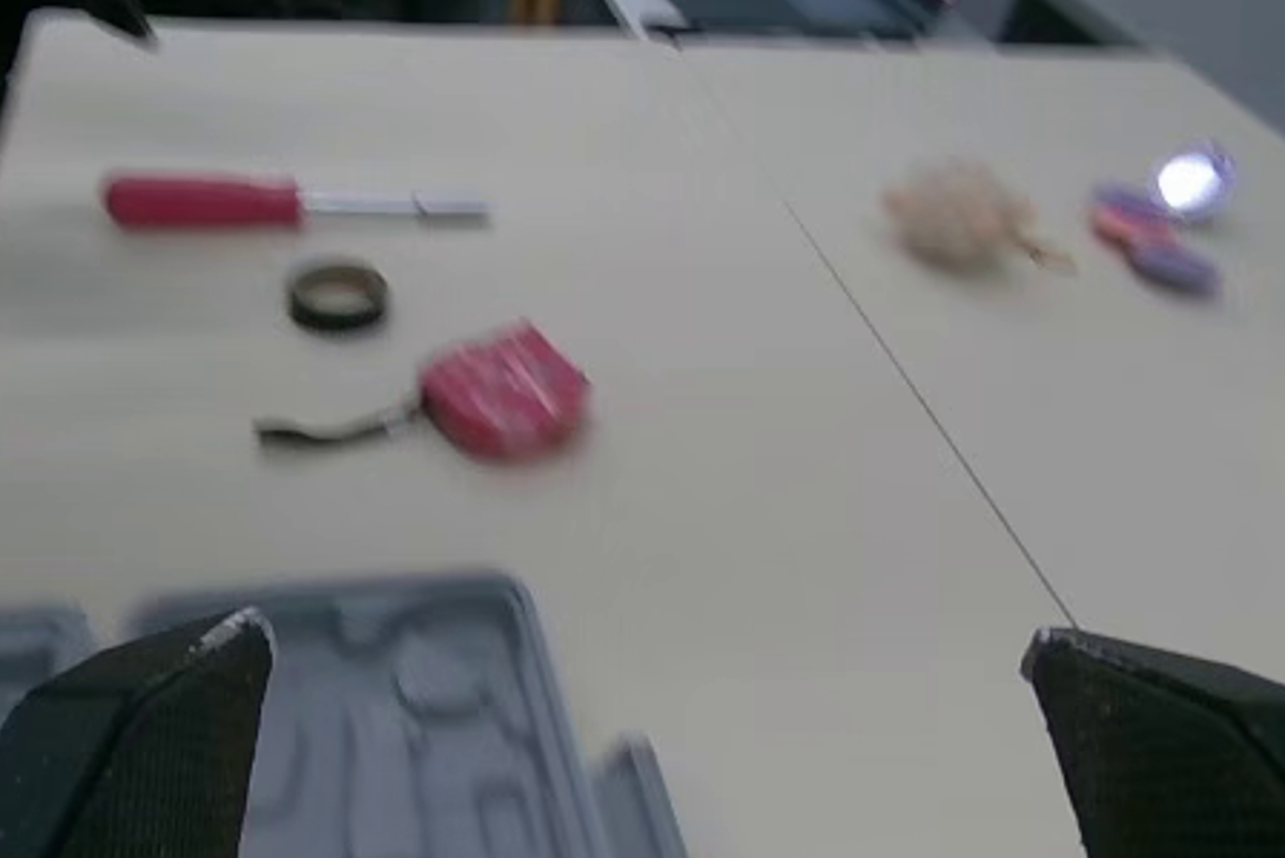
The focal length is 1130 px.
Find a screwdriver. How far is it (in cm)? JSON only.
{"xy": [147, 202], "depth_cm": 49.8}
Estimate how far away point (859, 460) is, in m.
0.452
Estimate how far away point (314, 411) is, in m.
0.428
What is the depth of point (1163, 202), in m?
0.627
